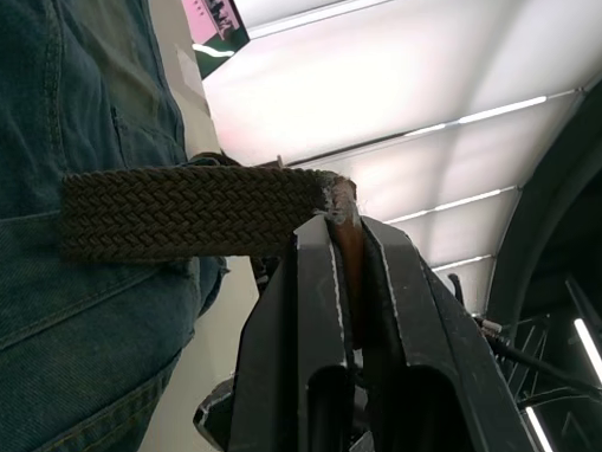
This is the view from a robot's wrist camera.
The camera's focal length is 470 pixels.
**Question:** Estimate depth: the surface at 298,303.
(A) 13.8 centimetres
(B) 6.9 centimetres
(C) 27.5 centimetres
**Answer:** B

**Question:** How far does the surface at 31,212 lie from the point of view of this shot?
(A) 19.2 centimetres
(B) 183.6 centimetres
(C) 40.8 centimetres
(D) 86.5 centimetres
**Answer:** A

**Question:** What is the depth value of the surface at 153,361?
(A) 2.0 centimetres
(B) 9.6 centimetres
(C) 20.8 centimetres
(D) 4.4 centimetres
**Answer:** C

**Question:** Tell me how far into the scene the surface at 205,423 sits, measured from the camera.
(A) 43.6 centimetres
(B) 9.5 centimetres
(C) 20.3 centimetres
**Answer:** C

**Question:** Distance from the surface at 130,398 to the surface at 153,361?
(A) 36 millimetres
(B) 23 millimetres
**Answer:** B

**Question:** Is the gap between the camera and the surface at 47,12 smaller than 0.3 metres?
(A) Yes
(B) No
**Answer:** A

